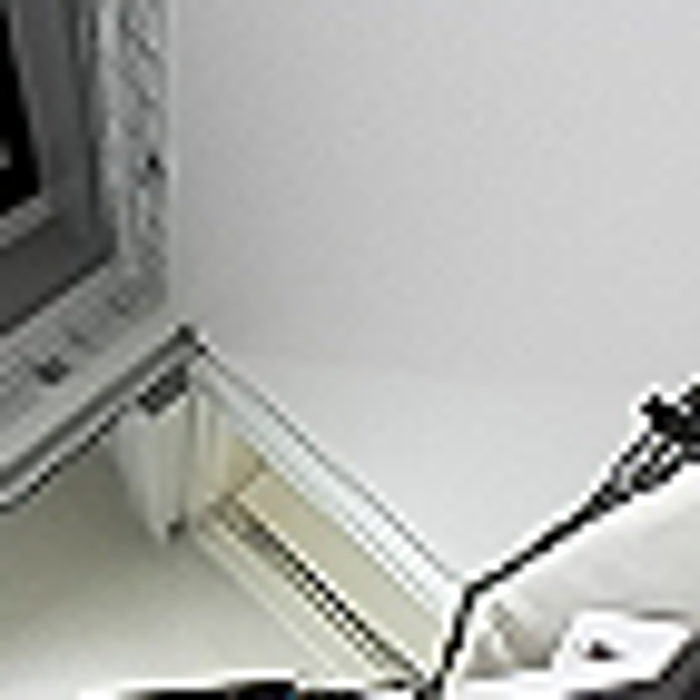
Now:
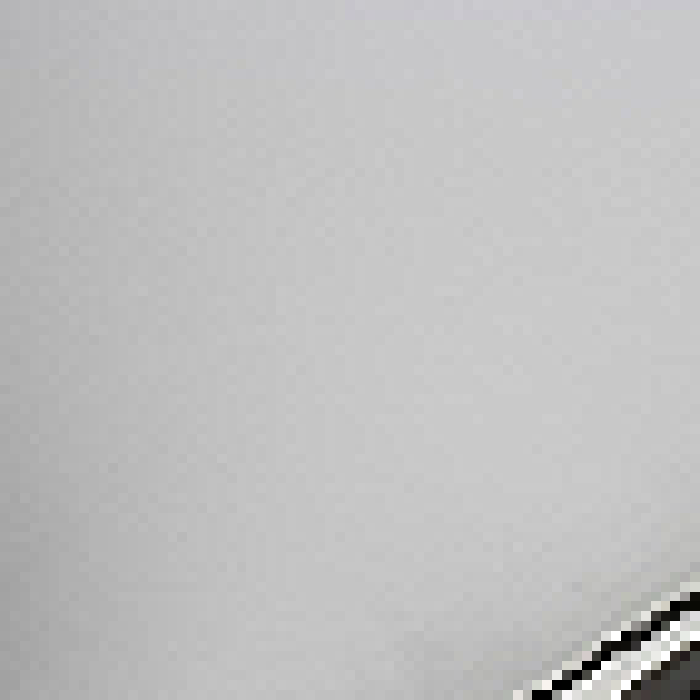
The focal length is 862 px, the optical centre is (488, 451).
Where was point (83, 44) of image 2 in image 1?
out of view
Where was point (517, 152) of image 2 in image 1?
out of view
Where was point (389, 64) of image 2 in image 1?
out of view
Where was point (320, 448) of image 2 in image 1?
out of view
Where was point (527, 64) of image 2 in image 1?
out of view
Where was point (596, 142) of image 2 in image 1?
out of view
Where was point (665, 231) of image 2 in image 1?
out of view
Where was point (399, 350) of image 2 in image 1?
out of view
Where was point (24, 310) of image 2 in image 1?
out of view
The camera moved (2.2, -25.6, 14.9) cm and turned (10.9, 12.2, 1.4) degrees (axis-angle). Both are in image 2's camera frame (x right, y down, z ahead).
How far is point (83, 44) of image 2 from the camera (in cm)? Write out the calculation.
Match in image 1: out of view, so can't triangulate
Depth ≈ 45.3 cm
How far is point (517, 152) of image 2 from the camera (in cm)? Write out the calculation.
Match in image 1: out of view, so can't triangulate
Depth ≈ 36.1 cm
